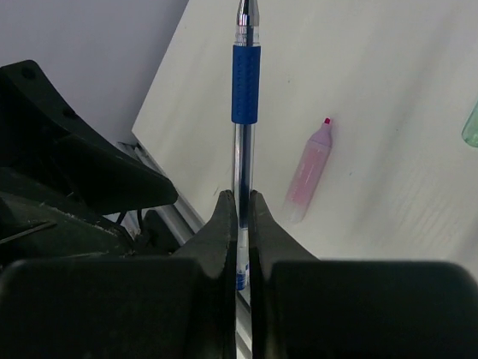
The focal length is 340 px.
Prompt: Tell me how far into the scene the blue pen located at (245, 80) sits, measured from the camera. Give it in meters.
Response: Maybe 0.125m.

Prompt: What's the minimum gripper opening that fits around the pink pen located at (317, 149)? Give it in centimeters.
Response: My estimate is 2.2cm.

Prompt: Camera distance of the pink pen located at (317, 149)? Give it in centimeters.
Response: 31.1cm from the camera.

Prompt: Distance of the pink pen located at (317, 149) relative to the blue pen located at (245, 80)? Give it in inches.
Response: approx 7.8in

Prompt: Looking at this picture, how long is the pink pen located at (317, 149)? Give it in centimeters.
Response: 10.5cm or so.

